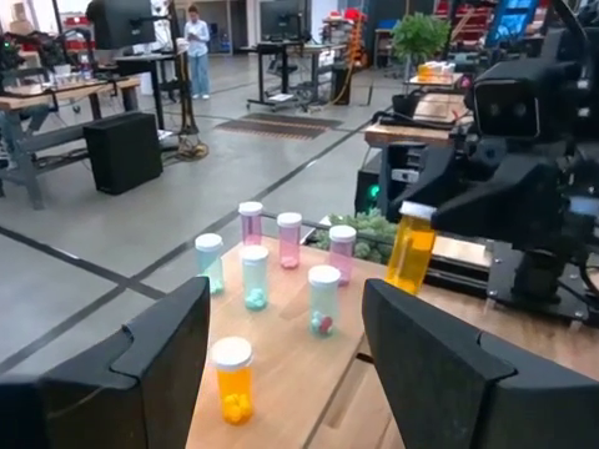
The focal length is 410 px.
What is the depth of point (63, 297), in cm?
209.1
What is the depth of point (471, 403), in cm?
6.4
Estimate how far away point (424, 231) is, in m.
0.256
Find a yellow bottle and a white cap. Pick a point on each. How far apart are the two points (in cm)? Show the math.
Yellow bottle: pixel (413, 243), depth ≈ 26.3 cm
White cap: pixel (231, 349), depth ≈ 27.2 cm
Gap across the image ≈ 13.9 cm
Depth gap = 27.2 - 26.3 = 0.9 cm
Distance = √(gap across the image² + depth gap²) = √(13.9² + 0.9²) = 13.9 cm
